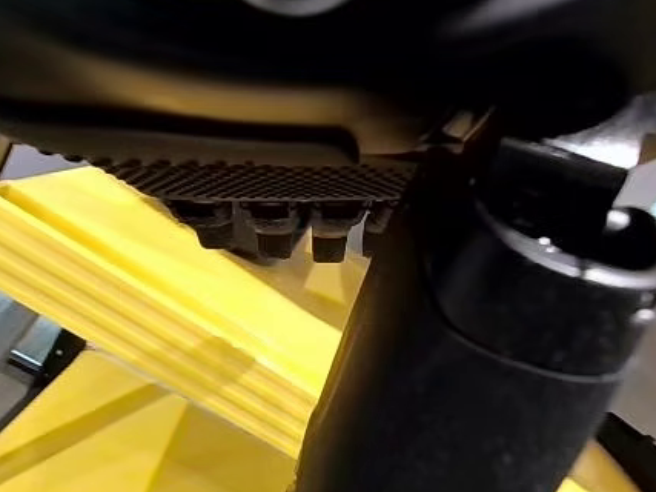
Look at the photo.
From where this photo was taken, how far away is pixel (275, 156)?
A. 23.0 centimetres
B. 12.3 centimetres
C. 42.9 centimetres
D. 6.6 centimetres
D. 6.6 centimetres
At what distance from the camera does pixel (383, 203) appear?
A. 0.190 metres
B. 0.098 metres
B. 0.098 metres
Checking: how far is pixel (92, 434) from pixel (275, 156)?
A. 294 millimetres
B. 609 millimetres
B. 609 millimetres
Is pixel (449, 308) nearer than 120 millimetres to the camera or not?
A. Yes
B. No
A. Yes
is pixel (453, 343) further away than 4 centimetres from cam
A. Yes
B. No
A. Yes
